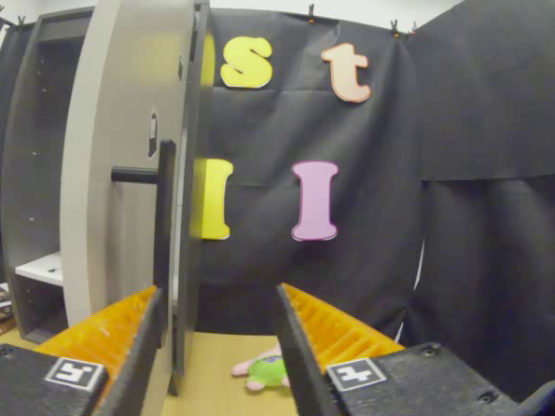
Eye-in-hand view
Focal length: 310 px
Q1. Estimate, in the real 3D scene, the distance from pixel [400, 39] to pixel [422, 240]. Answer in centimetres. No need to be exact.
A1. 75

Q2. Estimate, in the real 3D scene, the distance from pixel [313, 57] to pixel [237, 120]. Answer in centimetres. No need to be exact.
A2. 31

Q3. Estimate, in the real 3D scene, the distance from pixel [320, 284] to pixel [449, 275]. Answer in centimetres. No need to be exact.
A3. 42

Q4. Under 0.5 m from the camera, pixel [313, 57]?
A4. no

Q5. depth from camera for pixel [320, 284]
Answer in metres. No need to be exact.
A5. 0.85

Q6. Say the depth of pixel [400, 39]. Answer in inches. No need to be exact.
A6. 32

